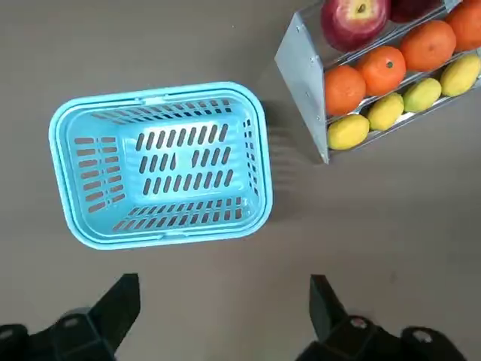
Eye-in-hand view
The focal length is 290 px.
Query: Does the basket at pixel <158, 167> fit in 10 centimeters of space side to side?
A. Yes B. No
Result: B.
